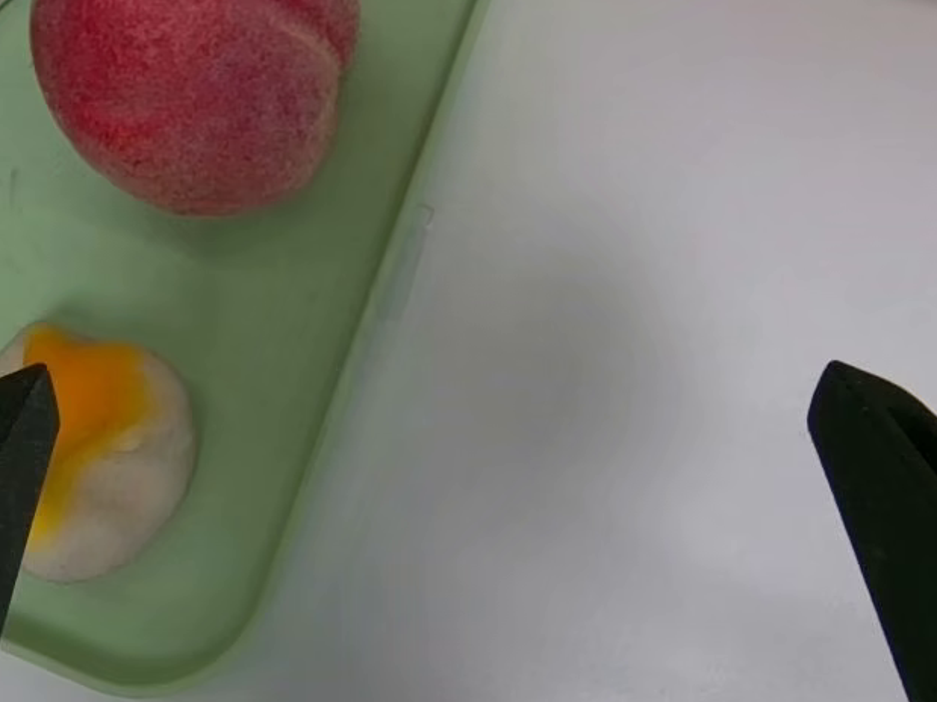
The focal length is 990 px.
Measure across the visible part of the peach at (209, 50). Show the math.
Real span ≈ 6.9 cm
Edges: (34, 50), (353, 50)
Span in the image = 353 − 34 = 319 px
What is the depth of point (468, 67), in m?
0.255
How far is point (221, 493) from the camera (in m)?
0.250
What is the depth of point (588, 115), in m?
0.249
